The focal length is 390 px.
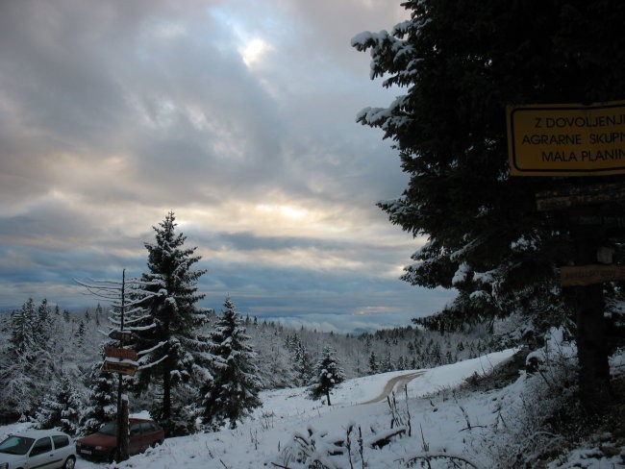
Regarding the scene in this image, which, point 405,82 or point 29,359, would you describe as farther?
point 29,359

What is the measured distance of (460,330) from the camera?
7652 mm

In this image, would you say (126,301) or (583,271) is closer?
(583,271)

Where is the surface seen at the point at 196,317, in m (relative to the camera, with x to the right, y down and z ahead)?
(-6.07, 4.36, 20.56)

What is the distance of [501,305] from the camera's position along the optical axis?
663 centimetres

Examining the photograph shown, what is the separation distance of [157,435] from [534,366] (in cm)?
1556

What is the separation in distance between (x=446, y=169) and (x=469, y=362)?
48.3 meters

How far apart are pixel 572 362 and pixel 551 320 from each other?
496cm

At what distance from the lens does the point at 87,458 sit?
15.1 metres

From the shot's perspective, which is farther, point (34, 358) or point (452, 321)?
point (34, 358)

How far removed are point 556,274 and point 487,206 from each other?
138cm

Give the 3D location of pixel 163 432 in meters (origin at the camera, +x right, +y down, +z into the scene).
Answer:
(-6.55, 8.75, 17.30)

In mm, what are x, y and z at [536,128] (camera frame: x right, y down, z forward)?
(1863, -885, 3271)

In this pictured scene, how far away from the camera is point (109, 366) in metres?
12.3

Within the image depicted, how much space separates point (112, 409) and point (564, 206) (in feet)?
88.7

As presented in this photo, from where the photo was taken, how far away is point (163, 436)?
56.5 feet

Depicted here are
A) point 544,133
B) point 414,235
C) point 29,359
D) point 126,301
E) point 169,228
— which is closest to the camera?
point 544,133

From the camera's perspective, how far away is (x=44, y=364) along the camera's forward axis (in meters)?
45.5

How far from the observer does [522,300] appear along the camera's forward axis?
7234 millimetres

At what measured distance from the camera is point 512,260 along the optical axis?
5547 mm

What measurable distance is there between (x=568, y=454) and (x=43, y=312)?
220 feet

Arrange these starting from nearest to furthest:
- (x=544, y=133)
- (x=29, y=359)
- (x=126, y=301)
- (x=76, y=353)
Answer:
1. (x=544, y=133)
2. (x=126, y=301)
3. (x=29, y=359)
4. (x=76, y=353)

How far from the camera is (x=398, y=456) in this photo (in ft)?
18.9
